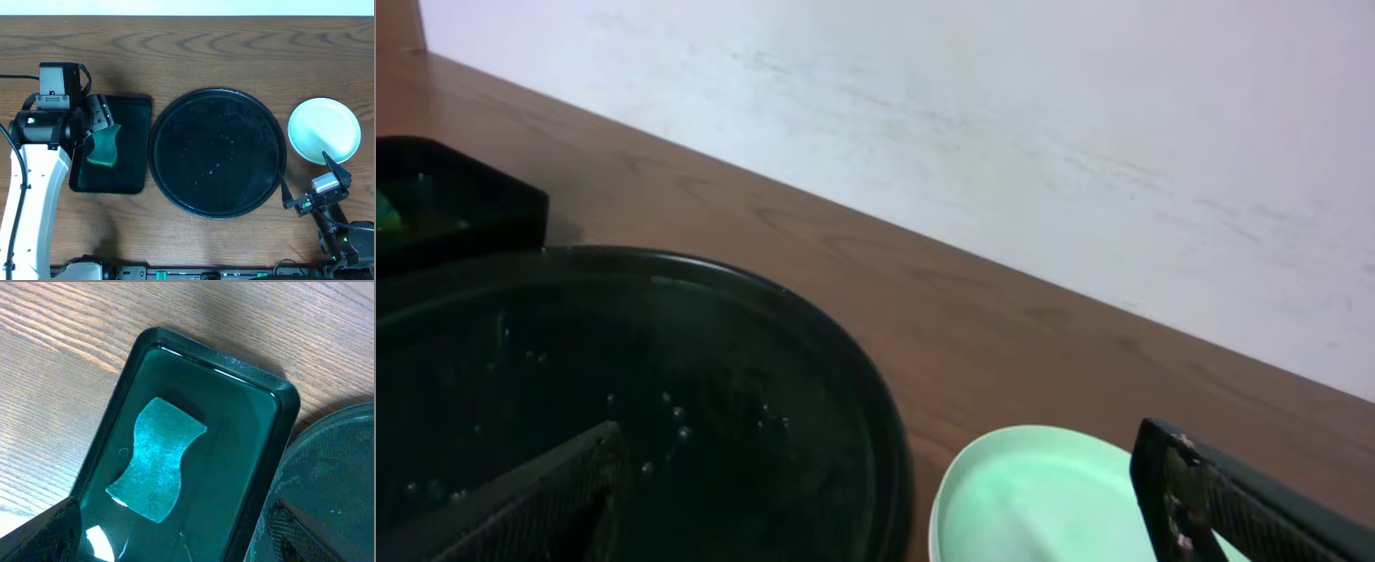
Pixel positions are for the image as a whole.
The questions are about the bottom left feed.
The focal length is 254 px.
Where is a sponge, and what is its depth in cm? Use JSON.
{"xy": [155, 460], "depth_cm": 26.7}
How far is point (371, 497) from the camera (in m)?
0.304
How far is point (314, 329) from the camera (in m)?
0.318
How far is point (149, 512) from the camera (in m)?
0.262
